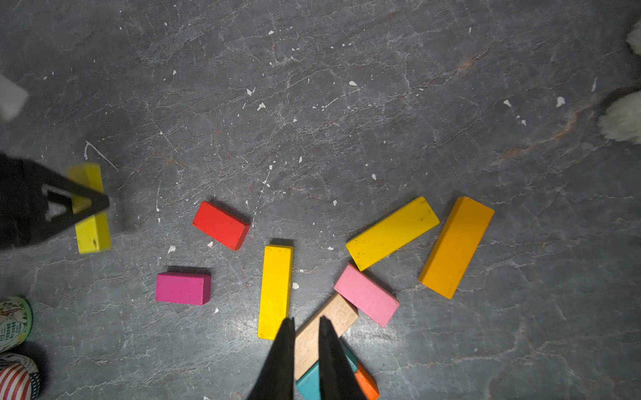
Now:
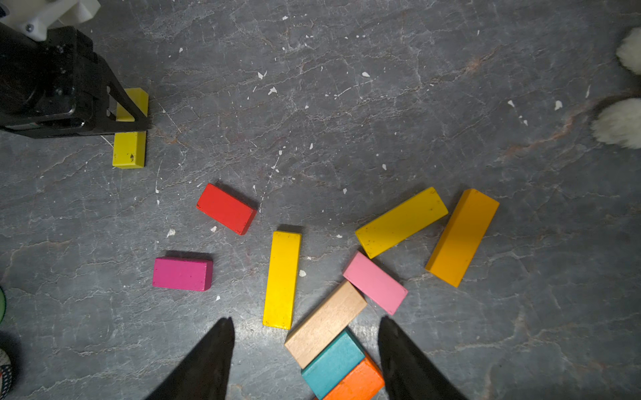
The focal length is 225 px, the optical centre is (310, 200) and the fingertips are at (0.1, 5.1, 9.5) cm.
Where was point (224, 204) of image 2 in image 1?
[217, 221]
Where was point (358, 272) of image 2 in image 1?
[348, 285]
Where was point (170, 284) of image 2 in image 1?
[171, 299]
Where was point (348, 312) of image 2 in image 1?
[339, 324]
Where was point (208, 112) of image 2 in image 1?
[201, 131]
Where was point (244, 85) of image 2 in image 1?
[234, 102]
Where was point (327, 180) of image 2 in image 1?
[316, 193]
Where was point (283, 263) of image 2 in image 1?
[275, 277]
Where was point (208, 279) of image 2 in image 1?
[206, 293]
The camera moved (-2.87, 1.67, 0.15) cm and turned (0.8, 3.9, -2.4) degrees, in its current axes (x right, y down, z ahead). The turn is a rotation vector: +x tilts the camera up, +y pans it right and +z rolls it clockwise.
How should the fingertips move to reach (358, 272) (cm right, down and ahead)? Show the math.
Same point in image 1: (348, 285)
Lens distortion: small
With the camera's turn undone = (348, 285) rotated by (-0.8, -3.9, 2.4) degrees = (329, 289)
Parallax in x = 329 − 358 = -29 px
Pixels from centre = 329 − 310 = 19 px
Depth = (focal length × move right − pixels from centre × move ahead) / parallax = (225 × (-2.87) − 19 × 0.15) / (-29) = (-645.75 − 2.85) / (-29) = -648.6 / (-29) = 22.4 cm
Right of the camera ≈ 4.7 cm
Down from the camera ≈ 6.7 cm
From the fingertips = (right, down, depth) − fingertips = (4.7, 6.7, 22.4) − (0.1, 5.1, 9.5) = (4.6, 1.6, 12.9) cm
Between the fingers? no
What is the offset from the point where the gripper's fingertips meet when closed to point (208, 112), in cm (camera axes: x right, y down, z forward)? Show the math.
Same point in image 1: (201, 131)
Lens distortion: small
With the camera's turn undone = (201, 131) rotated by (-0.8, -3.9, 2.4) degrees = (185, 127)
Parallax in x = 185 − 208 = -23 px
Pixels from centre = 185 − 310 = -125 px
Depth = (focal length × move right − pixels from centre × move ahead) / parallax = (225 × (-2.87) − (-125) × 0.15) / (-23) = (-645.75 − (-18.75)) / (-23) = -627 / (-23) = 27.3 cm
Right of the camera ≈ -12.4 cm
Down from the camera ≈ -9.9 cm
From the fingertips = (right, down, depth) − fingertips = (-12.4, -9.9, 27.3) − (0.1, 5.1, 9.5) = (-12.5, -15.0, 17.8) cm
Between the fingers? no
